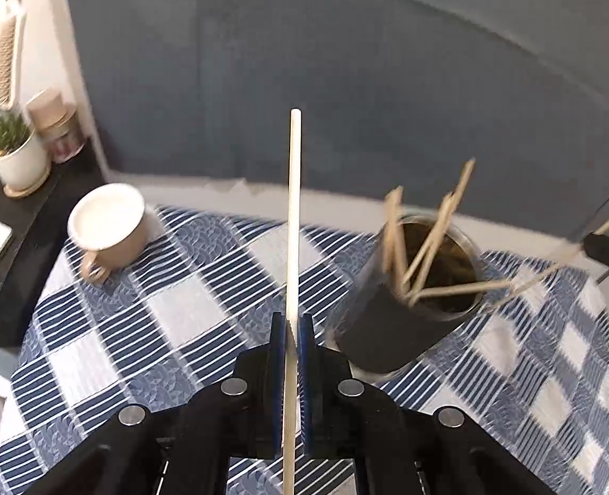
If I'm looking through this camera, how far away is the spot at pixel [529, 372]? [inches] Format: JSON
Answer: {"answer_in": 14.6}
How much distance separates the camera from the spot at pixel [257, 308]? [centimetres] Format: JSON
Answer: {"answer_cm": 37.5}
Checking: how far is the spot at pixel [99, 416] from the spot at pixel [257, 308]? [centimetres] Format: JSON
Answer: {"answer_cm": 22.5}
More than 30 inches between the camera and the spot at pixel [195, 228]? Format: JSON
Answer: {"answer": false}
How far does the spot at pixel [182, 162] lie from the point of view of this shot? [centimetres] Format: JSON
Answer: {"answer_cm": 45.5}
